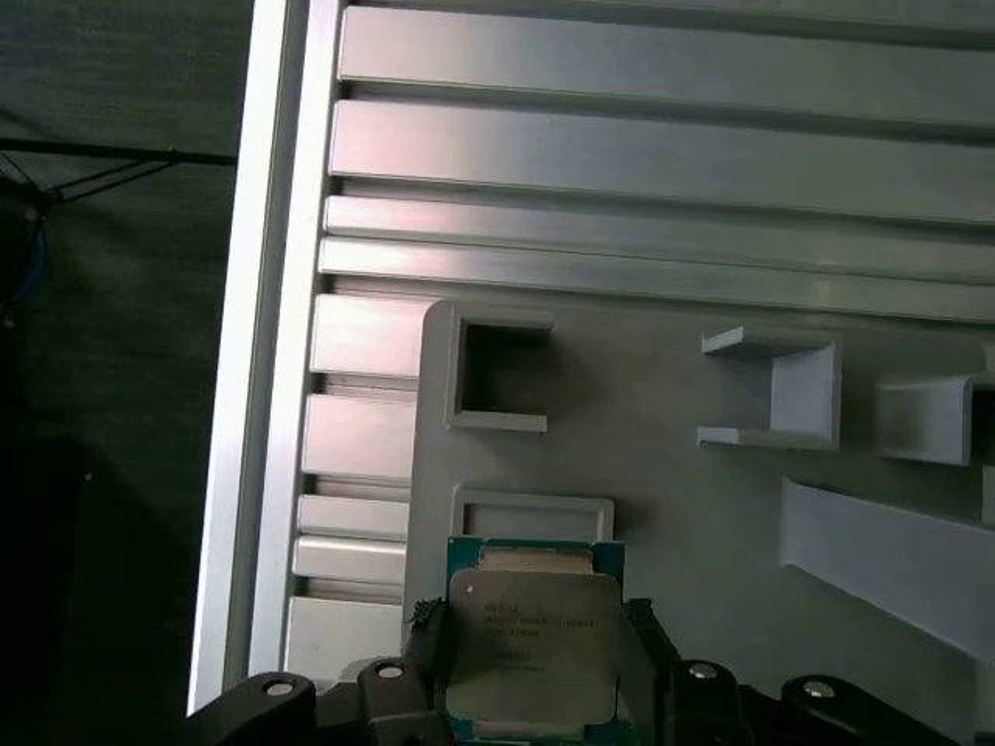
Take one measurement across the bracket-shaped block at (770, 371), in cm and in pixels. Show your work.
Real size ≈ 3.7 cm
Edge pixels: (768, 446), (772, 329)
Size in the image = √((772 − 768)² + (446 − 329)²) = 117 px
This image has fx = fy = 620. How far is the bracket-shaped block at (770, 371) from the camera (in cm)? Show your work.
Distance from the camera = focal length × real size / size in the image = 620 × 3.7 / 117 = 19.6 cm
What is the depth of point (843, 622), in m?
0.232
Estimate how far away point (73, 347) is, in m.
1.100
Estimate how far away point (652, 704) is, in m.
0.113
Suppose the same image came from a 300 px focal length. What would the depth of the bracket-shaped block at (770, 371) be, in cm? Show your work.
Distance from the camera = focal length × real size / size in the image = 300 × 3.7 / 117 = 9.5 cm
